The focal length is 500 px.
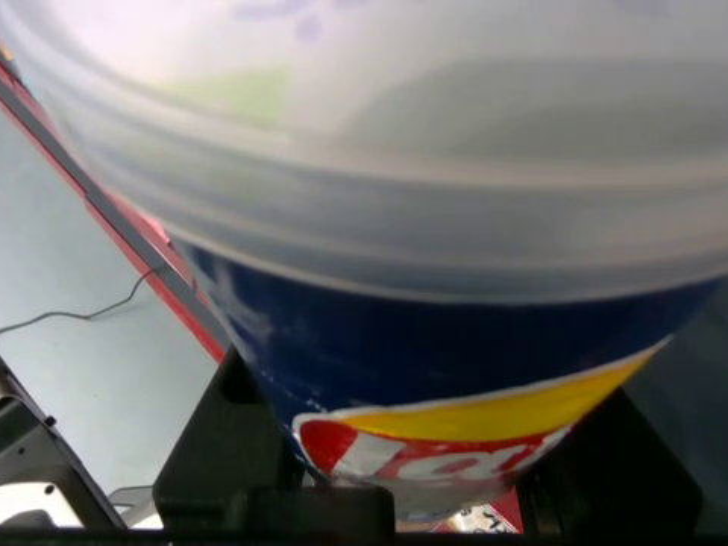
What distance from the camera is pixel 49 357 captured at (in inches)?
54.18

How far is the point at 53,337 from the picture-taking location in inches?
55.40

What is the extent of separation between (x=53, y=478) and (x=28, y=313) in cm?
127.3

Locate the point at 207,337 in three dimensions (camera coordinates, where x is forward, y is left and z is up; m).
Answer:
(1.236, 0.392, -0.162)

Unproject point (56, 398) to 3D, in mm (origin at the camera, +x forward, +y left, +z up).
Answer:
(1313, 820, -335)

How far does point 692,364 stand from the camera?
0.265m

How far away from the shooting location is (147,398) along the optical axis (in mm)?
1276

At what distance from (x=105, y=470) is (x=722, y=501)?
131.1cm

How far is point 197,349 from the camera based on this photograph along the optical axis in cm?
131.0

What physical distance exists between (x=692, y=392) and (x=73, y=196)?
183.8 cm

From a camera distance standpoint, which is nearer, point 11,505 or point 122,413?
point 11,505

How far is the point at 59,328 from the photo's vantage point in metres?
1.419

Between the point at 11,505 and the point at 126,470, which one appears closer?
the point at 11,505

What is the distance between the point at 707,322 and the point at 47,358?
154.9cm

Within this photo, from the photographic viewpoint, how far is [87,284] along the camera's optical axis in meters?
1.473

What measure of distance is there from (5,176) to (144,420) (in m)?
1.148

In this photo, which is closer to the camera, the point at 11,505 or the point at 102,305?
the point at 11,505

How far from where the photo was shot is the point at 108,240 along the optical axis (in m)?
1.537

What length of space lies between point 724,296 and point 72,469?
0.502m

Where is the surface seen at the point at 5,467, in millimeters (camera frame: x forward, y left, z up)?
(420, 307, -167)

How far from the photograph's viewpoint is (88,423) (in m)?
1.264
